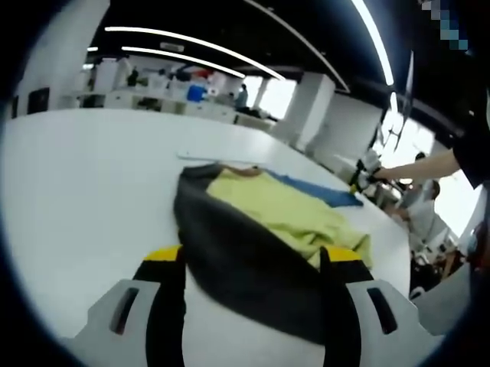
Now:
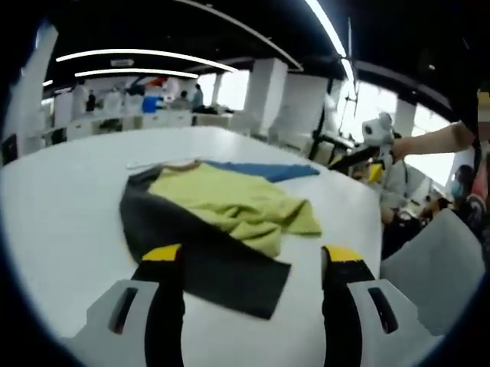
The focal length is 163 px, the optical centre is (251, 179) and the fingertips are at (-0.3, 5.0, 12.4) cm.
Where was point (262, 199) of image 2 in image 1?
[334, 228]
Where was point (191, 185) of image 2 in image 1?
[256, 195]
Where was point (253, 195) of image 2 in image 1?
[326, 222]
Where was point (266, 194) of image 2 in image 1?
[336, 223]
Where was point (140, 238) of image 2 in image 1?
[199, 247]
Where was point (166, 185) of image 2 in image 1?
[229, 189]
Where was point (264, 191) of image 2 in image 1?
[331, 218]
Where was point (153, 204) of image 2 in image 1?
[216, 209]
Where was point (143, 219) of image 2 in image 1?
[204, 224]
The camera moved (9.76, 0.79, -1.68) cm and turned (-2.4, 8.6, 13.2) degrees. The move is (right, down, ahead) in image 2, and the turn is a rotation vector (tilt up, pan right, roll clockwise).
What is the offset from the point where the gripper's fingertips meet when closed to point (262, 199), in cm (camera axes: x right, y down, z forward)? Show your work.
Same point in image 1: (334, 228)
Lens distortion: too large to triangulate
Estimated depth: about 27.7 cm
Right of the camera = (x - centre x) * depth / focal length = (262 - 251) * 27.7 / 163 = 1.9 cm
Down from the camera = (y - centre y) * depth / focal length = (199 - 179) * 27.7 / 163 = 3.4 cm
Offset = (right, down, depth) - fingertips = (1.9, 3.4, 27.7) - (-0.3, 5.0, 12.4) = (2.2, -1.6, 15.3) cm
If I closed now, would that point be between the fingertips? no
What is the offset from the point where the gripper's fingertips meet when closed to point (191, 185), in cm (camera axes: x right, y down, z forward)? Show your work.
Same point in image 1: (256, 195)
Lens distortion: too large to triangulate
Estimated depth: about 33.2 cm
Right of the camera: about -12.9 cm
Down from the camera: about 1.3 cm
Offset = (right, down, depth) - fingertips = (-12.9, 1.3, 33.2) - (-0.3, 5.0, 12.4) = (-12.6, -3.7, 20.8) cm
If I closed now, would that point be between the fingertips? no
